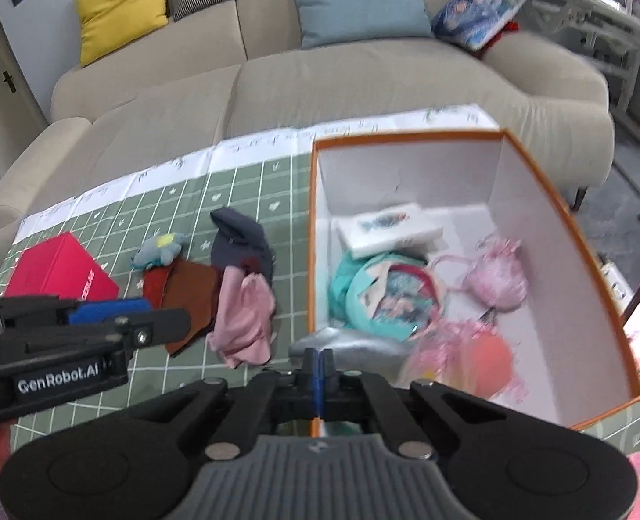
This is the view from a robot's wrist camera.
> How much is the distance from pixel (258,306) to the box seen at (589,264), in mm? Return JSON.
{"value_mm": 281}
> What's the depth to the box seen at (589,264), in mm? Return JSON.
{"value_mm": 176}
> What's the camera depth reading for pixel (244,439), in mm? Return JSON.
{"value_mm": 63}
